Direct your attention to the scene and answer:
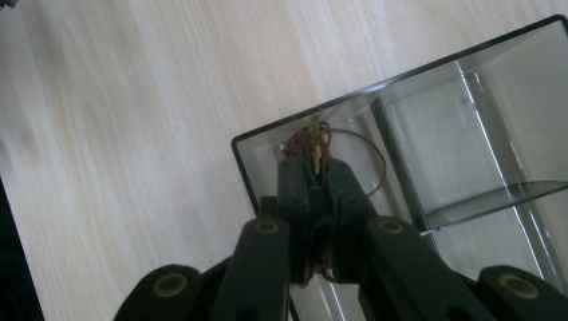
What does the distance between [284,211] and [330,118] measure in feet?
0.20

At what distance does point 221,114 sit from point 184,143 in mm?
26

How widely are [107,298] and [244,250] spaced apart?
0.493ft

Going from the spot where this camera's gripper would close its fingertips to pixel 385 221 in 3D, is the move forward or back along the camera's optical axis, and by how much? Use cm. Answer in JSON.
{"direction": "back", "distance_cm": 4.1}

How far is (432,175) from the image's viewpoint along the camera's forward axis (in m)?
0.14

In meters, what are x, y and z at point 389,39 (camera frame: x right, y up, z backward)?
(0.053, 0.061, -0.145)

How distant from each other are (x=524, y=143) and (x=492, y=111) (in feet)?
0.07

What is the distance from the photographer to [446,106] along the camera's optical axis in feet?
0.47

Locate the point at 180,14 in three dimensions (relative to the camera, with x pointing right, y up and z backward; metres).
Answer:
(-0.056, 0.079, -0.156)

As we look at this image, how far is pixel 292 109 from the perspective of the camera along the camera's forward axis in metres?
0.15

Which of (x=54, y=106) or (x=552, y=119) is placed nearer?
(x=552, y=119)

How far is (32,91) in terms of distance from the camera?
0.547 ft

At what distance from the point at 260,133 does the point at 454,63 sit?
0.10 metres

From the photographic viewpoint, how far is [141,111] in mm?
160

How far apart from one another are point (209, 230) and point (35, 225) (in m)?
0.10

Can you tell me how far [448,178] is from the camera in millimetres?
143

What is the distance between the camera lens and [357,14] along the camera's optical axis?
0.15m

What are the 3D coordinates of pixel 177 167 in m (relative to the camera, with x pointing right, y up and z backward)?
(-0.058, -0.004, -0.158)

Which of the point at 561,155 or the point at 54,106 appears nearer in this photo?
the point at 561,155

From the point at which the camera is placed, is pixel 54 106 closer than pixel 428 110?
No

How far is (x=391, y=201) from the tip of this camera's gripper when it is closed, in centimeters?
5.9

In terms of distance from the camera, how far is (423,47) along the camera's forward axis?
0.14 meters

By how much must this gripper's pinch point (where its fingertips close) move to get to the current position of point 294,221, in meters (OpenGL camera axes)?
(-0.006, -0.009, 0.037)

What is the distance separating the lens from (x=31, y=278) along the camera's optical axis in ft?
0.57

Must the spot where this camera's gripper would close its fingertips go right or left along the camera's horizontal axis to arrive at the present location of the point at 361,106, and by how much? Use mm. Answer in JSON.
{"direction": "right", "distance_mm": 29}
